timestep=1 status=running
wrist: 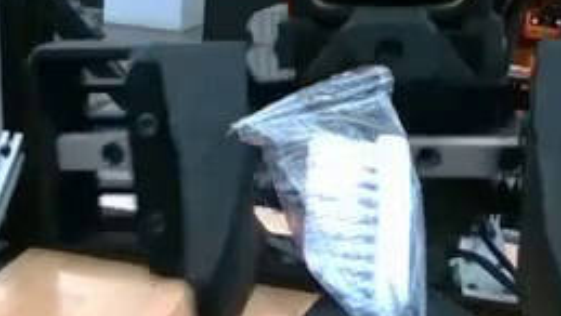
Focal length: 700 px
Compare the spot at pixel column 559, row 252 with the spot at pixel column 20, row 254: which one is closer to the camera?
spot at pixel column 559, row 252
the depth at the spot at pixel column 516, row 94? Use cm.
17.3
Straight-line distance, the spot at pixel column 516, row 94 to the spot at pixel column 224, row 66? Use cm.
7.4
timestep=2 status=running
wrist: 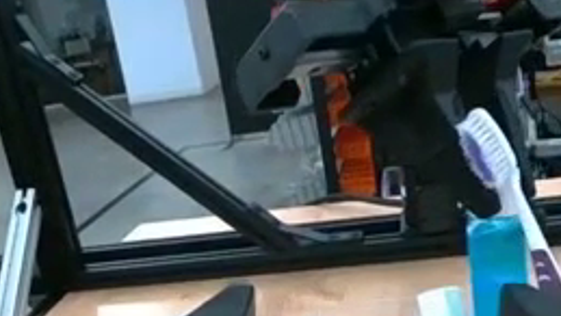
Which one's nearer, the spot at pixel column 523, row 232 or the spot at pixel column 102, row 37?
spot at pixel column 523, row 232
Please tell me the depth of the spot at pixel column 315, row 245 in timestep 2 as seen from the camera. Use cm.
62.3
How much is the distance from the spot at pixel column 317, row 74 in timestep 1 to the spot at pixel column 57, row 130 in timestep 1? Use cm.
6.9
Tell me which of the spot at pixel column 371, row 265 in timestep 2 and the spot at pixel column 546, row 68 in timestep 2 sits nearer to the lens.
spot at pixel column 371, row 265 in timestep 2
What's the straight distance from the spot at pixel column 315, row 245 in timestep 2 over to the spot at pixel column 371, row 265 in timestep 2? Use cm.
5.4
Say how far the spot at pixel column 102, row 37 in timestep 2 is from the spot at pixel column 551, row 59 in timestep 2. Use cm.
388.7
